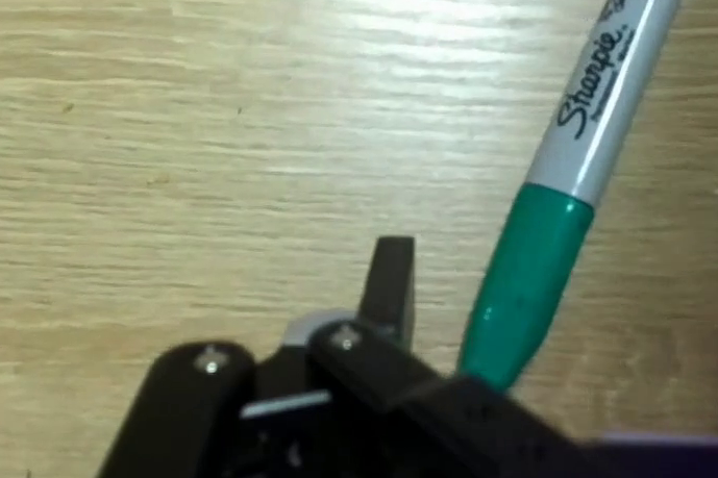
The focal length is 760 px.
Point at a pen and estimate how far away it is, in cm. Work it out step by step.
Location: (549, 220)
Opposite edges: (547, 130), (616, 158)
Size in the image = √((616 - 547)² + (158 - 130)²) = 74 px
True size ≈ 1.9 cm
Depth = focal length · true size / size in the image = 760 · 1.9 / 74 = 19.5 cm
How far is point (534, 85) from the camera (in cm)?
21.0
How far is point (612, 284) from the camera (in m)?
0.208
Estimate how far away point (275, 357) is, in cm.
12.0
